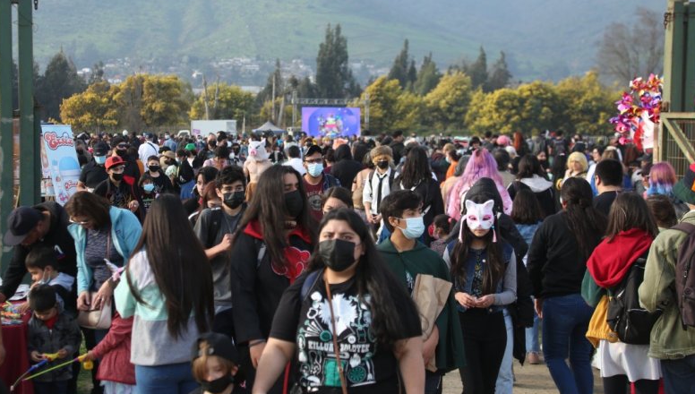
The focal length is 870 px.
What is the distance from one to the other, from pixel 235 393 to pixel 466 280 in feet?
6.80

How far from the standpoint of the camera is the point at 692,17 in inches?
417

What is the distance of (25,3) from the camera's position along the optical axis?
9083 millimetres

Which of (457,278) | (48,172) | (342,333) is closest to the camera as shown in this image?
(342,333)

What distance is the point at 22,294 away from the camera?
6.94 m

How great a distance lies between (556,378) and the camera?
6.64 meters

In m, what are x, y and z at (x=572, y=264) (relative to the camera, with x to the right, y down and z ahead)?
(1.68, 0.50, 6.52)

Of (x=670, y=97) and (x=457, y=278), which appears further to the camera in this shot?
(x=670, y=97)

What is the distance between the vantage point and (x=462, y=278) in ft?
19.5

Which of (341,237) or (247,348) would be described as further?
(247,348)

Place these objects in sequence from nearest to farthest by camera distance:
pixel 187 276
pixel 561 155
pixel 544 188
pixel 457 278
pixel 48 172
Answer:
pixel 187 276, pixel 457 278, pixel 544 188, pixel 48 172, pixel 561 155

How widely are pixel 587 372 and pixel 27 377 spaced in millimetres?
4175

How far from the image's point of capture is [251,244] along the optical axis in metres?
4.83

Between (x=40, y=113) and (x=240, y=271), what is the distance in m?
5.65

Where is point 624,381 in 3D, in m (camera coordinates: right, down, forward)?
(1.88, 1.25, 5.94)

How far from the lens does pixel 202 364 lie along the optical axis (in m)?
4.36

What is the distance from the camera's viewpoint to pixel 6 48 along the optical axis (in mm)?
9090

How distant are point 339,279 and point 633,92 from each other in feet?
32.0

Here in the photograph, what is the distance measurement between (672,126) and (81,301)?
6.88 m

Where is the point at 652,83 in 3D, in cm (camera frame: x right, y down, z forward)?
(425, -158, 1215)

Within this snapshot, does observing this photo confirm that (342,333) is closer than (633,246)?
Yes

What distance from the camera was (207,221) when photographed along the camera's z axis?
5.71m

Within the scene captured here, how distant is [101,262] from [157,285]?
1566 millimetres
